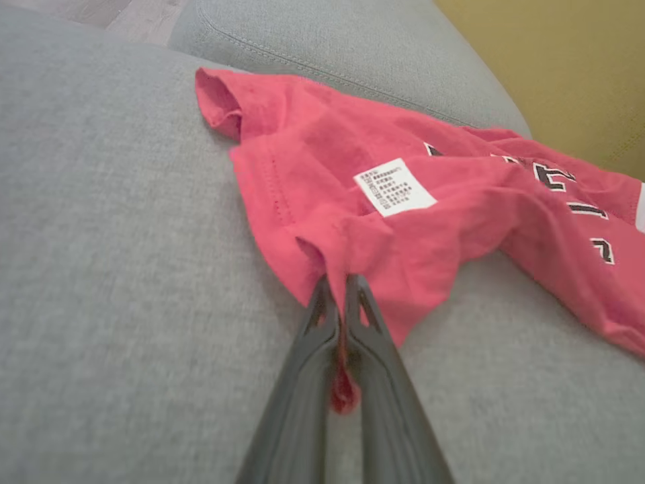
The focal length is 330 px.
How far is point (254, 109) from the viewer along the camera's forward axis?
165 millimetres

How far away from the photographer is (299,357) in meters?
0.07

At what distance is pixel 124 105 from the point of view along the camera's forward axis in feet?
0.54

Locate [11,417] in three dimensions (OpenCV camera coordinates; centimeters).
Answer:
(-7.7, 4.3, 7.9)

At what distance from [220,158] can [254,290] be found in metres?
0.07

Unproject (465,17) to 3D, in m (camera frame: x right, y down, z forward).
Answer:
(0.356, -0.560, 0.804)

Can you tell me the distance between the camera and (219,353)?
10.4 centimetres

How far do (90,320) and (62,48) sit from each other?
16.9 cm

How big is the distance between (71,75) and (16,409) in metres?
0.16

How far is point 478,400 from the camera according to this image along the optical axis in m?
0.12

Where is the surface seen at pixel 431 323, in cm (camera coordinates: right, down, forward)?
(4.7, 3.5, 13.8)

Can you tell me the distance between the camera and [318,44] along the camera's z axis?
39.6 cm

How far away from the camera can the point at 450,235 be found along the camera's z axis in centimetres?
13.1

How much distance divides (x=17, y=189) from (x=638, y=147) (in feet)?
2.21

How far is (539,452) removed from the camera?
0.383 feet

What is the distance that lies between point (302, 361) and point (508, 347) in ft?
0.39

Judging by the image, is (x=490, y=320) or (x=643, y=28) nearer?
(x=490, y=320)

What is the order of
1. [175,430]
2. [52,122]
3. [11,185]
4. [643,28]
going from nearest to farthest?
[175,430] < [11,185] < [52,122] < [643,28]

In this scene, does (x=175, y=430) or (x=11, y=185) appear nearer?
(x=175, y=430)

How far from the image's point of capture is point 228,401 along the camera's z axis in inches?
3.79

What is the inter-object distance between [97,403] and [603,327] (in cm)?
23.4

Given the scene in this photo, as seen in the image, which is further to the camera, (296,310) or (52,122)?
(52,122)

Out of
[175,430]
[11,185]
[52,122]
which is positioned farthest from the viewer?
[52,122]
